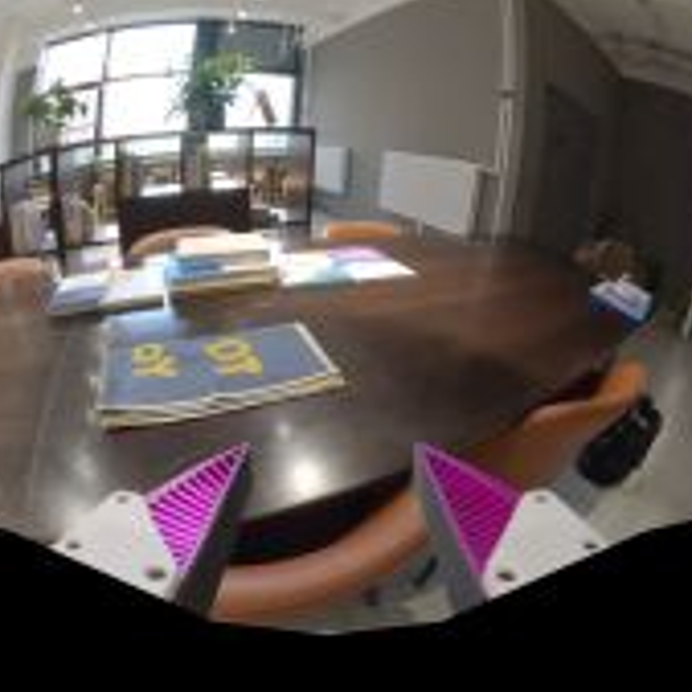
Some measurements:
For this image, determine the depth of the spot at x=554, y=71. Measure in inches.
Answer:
The camera is 78.3in from the spot at x=554, y=71.
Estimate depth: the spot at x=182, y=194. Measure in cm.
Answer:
Approximately 158.8cm.
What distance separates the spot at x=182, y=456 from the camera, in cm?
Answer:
The spot at x=182, y=456 sits about 38.6cm away.
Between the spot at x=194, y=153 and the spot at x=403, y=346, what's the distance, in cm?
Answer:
158.5cm or so.
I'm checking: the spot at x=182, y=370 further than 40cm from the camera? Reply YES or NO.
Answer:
YES
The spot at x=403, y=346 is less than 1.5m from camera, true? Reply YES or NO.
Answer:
YES
